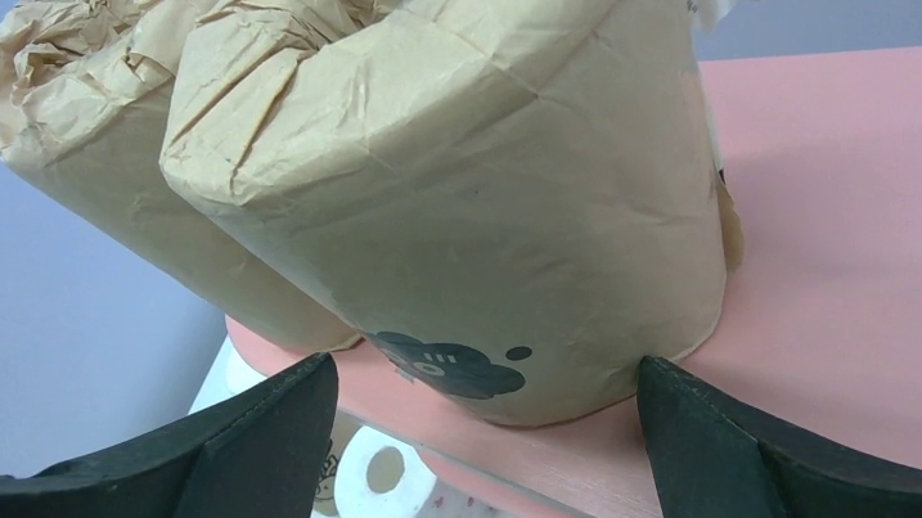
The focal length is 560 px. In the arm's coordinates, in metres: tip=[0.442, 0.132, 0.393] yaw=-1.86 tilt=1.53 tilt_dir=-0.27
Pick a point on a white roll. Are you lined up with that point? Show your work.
White roll: at (400, 507)
Where the gripper would land if lowered vertically: (485, 365)
Gap right in the image ≈ -0.209 m
Gap up in the image ≈ 0.063 m, ignoring height (the point only appears below the landing spot because of the viewpoint)
Image right, in the arm's axes = (cos(yaw), sin(yaw)) = (cos(-1.86), sin(-1.86)) = (-0.285, -0.958)
Image up, in the arm's axes = (-sin(yaw), cos(yaw)) = (0.958, -0.285)
Move = gap right × image right + gap up × image up = -0.209 × (-0.285, -0.958) + 0.063 × (0.958, -0.285) = (0.120, 0.182) m
Goal = tip + move = (0.442, 0.132) + (0.120, 0.182) = (0.562, 0.314) m
Distance to move = √(0.120² + 0.182²) = 0.218 m
Lined up (within 0.02 m)? 0.218 ≥ 0.02, so no
